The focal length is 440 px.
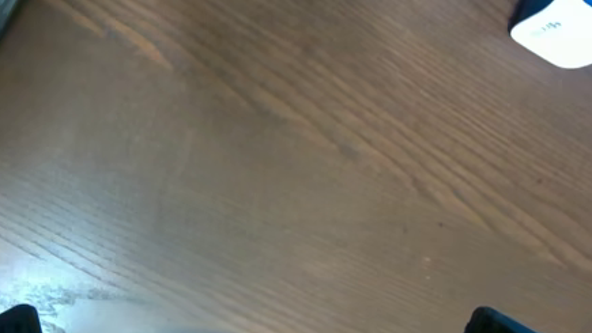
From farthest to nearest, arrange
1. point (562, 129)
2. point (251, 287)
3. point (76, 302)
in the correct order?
point (562, 129) → point (251, 287) → point (76, 302)

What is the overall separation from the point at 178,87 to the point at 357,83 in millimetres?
161

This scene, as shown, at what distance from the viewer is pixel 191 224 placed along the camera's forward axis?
0.363 metres

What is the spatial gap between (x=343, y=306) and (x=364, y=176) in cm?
12.2

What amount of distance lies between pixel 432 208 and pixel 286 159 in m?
0.154

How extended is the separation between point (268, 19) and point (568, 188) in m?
0.361

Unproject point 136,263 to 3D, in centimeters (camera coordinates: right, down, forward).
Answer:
(-13.1, 7.9, 34.9)

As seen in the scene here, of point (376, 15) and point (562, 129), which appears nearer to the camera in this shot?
point (376, 15)

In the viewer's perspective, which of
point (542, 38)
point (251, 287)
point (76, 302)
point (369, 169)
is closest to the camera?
point (76, 302)

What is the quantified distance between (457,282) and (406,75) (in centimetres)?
20.8

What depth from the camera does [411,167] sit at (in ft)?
1.417

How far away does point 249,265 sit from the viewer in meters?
0.380

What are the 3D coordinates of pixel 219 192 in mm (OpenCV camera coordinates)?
(-65, 22, 371)

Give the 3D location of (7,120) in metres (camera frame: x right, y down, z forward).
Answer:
(-0.221, -0.036, 0.317)

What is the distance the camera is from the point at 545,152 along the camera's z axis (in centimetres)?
48.4

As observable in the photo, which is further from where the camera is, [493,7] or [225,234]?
[493,7]

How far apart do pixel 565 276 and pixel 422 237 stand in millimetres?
180

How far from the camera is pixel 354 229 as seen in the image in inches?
16.26

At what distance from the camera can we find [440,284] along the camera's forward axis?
0.444 metres

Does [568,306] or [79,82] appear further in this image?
[568,306]

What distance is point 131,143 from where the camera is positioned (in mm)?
347

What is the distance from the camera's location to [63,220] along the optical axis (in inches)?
13.00

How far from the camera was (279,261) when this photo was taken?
0.389m
